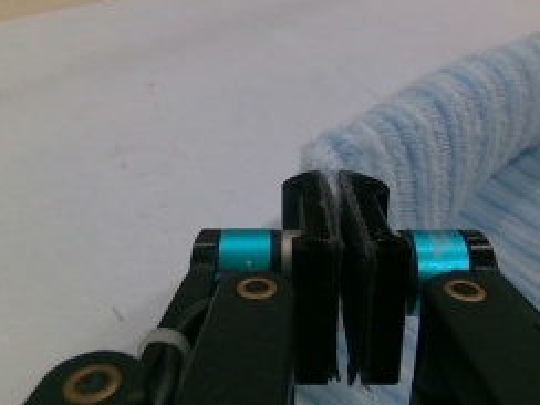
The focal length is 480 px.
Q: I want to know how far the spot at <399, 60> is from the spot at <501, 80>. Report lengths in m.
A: Roughly 0.12 m.
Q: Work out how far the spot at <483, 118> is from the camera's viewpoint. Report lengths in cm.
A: Roughly 19 cm.
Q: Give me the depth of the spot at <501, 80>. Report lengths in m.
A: Roughly 0.20 m.
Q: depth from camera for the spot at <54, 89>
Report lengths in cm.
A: Roughly 23 cm.
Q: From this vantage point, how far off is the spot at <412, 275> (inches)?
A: Roughly 3 in.
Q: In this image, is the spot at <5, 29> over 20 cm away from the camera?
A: Yes.
